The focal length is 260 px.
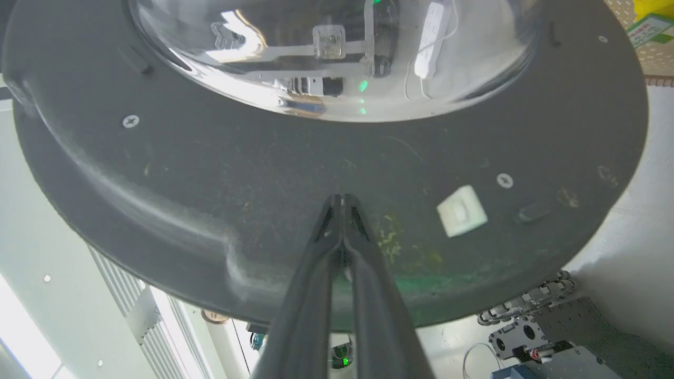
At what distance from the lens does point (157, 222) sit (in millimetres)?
124
